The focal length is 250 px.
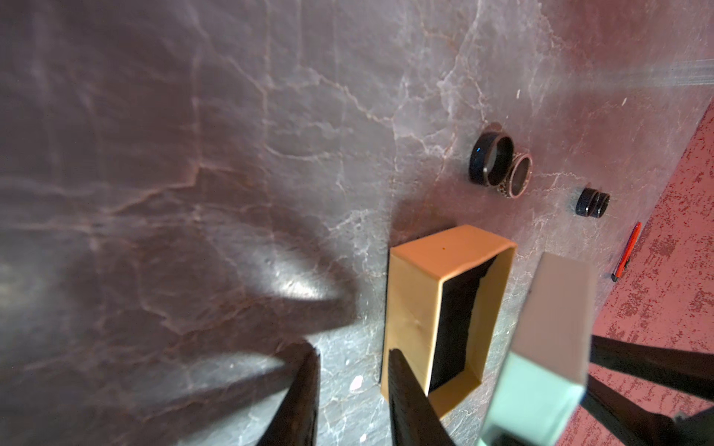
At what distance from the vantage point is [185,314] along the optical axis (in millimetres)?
65

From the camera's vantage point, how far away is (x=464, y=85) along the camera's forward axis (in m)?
0.096

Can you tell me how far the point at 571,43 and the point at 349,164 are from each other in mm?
144

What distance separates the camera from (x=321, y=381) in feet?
0.335

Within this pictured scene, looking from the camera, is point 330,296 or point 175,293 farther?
point 330,296

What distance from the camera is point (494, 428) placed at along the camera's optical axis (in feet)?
0.258

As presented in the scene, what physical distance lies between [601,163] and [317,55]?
0.277m

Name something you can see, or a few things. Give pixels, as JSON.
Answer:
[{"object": "paler grey ring", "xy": [518, 175]}, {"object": "black ring", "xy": [491, 158]}]

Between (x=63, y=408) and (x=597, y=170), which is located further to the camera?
(x=597, y=170)

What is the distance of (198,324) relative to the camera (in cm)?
6.7

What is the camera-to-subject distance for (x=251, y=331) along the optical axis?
0.077 m

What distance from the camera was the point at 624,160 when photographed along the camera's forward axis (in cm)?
25.7

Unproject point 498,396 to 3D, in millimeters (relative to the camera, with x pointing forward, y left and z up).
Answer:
(72, -42, -47)

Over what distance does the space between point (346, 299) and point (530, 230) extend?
151 millimetres

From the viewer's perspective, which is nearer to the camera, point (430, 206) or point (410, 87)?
point (410, 87)

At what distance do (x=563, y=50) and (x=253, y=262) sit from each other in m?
0.173

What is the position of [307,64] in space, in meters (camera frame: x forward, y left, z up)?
(0.063, 0.012, 0.037)

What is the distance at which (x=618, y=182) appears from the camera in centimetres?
27.4
